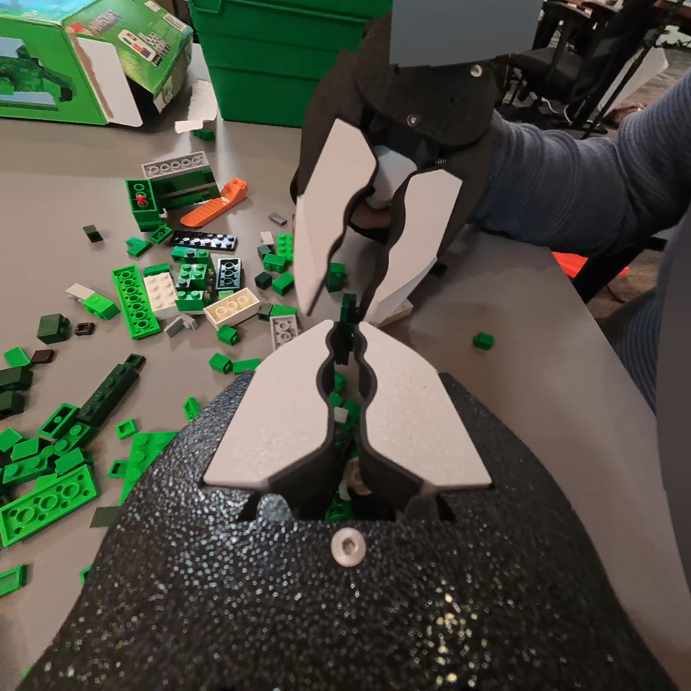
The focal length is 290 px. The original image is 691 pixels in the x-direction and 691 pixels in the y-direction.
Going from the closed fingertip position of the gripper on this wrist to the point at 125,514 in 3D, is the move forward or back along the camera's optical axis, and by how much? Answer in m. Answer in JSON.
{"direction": "back", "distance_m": 0.086}

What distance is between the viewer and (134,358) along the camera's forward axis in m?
0.172

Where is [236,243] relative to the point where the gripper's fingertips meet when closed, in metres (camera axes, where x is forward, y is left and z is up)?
(0.095, 0.090, 0.075)

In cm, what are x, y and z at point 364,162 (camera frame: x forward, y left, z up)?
(13.9, -0.9, 8.8)

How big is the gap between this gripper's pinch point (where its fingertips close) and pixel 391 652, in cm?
11.6

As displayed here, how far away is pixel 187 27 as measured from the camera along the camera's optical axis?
15.69 inches

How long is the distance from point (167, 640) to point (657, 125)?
1.276 ft

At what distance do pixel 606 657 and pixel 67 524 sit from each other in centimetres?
18.4

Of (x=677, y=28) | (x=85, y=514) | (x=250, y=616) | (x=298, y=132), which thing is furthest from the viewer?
(x=677, y=28)

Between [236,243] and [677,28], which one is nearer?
[236,243]

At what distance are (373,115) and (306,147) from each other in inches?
1.57

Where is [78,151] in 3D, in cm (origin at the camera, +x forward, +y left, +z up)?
(28.5, 26.2, 19.0)

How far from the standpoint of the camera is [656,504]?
6.35 inches

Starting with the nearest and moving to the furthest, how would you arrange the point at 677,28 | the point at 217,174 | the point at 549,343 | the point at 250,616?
the point at 250,616
the point at 549,343
the point at 217,174
the point at 677,28

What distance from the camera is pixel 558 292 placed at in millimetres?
252

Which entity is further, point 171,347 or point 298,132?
point 298,132

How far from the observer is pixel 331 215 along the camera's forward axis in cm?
13.8

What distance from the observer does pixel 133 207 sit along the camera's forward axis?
20.9 cm

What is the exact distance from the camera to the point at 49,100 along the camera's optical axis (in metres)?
0.289

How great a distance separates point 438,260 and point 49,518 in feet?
0.948

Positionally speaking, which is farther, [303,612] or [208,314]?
[208,314]

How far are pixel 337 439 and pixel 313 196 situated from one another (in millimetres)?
122

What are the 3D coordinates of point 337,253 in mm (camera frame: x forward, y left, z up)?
(247, 7, 78)

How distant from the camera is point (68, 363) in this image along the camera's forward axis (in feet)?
0.550

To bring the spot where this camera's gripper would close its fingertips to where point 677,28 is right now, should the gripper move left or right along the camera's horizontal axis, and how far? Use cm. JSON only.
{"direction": "right", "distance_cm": 292.2}

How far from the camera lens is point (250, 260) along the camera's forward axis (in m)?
0.230

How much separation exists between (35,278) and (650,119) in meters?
0.475
